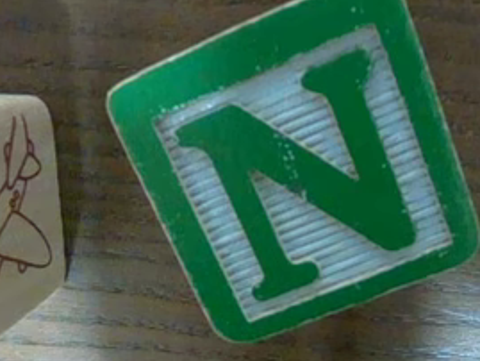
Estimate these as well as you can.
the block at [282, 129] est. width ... 30 millimeters
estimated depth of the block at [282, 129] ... 56 millimeters
